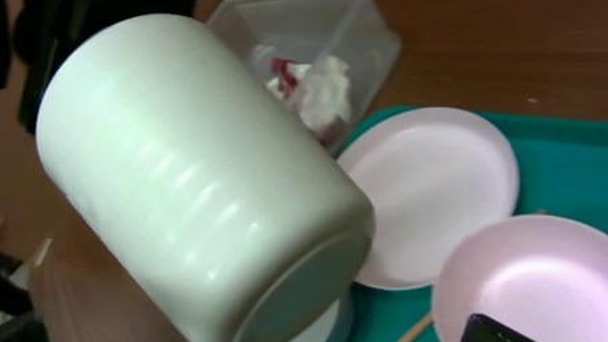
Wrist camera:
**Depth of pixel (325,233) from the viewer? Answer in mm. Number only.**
97

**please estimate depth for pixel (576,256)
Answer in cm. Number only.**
29.9

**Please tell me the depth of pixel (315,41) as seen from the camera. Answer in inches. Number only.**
25.8

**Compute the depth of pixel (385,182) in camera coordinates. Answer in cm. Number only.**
44.8

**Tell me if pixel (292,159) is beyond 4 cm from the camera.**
Yep.

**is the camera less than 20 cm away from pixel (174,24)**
Yep.

